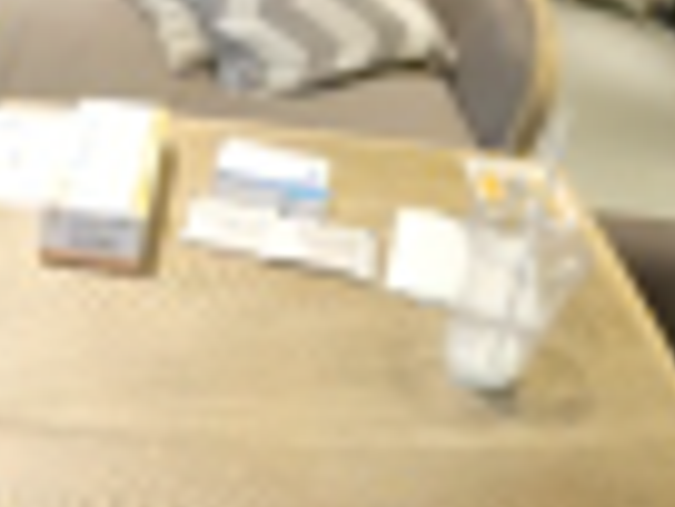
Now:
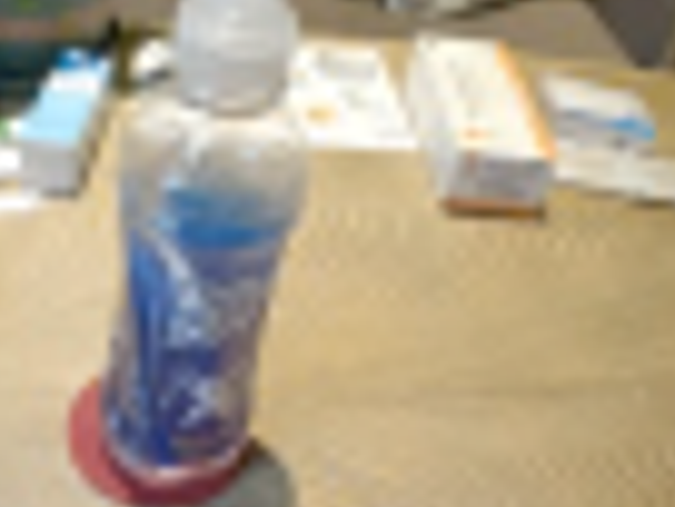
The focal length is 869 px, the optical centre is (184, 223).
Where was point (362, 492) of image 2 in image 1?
out of view
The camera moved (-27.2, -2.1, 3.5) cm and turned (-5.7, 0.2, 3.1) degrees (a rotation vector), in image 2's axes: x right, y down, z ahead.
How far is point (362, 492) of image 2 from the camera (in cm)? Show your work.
In image 1: out of view, so can't triangulate
Depth by eye ≈ 39.9 cm
